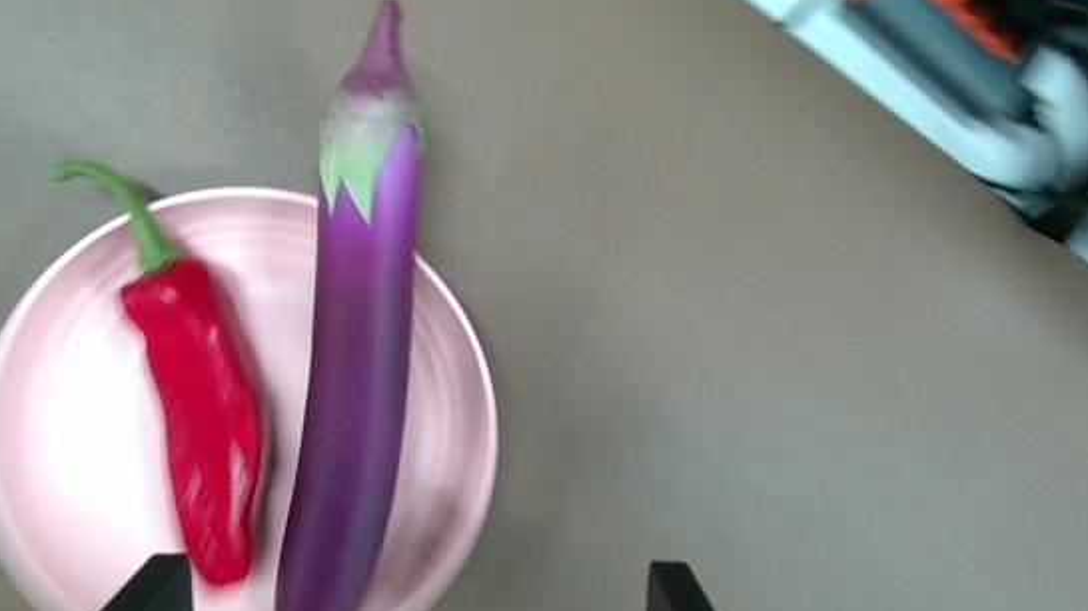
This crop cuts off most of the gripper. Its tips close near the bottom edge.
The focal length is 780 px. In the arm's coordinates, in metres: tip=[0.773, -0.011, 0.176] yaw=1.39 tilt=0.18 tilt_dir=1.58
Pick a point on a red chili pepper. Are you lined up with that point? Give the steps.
Red chili pepper: pixel (176, 304)
Spot straight below the gripper: (384, 466)
Gap right in the picture: about -0.073 m
Gap up in the picture: about 0.061 m
Picture right, in the arm's axes = (cos(yaw), sin(yaw)) = (cos(1.39), sin(1.39)) = (0.180, 0.984)
Picture up, in the arm's axes = (-sin(yaw), cos(yaw)) = (-0.984, 0.180)
Move = gap right * picture right + gap up * picture up = -0.073 * (0.180, 0.984) + 0.061 * (-0.984, 0.180) = (-0.073, -0.061) m
Goal = tip + move = (0.773, -0.011) + (-0.073, -0.061) = (0.700, -0.072) m
Distance to move = sqrt((-0.073)^2 + (-0.061)^2) = 0.095 m
Lined up (within 0.02 m)? 0.095 >= 0.02, so no
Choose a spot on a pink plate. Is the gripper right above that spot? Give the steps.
Pink plate: pixel (70, 452)
Spot straight below the gripper: (384, 466)
Gap right in the picture: about -0.123 m
Gap up in the picture: about 0.001 m
Picture right, in the arm's axes = (cos(yaw), sin(yaw)) = (cos(1.39), sin(1.39)) = (0.180, 0.984)
Picture up, in the arm's axes = (-sin(yaw), cos(yaw)) = (-0.984, 0.180)
Move = gap right * picture right + gap up * picture up = -0.123 * (0.180, 0.984) + 0.001 * (-0.984, 0.180) = (-0.023, -0.121) m
Goal = tip + move = (0.773, -0.011) + (-0.023, -0.121) = (0.750, -0.132) m
Distance to move = sqrt((-0.023)^2 + (-0.121)^2) = 0.123 m
Lined up (within 0.02 m)? 0.123 >= 0.02, so no
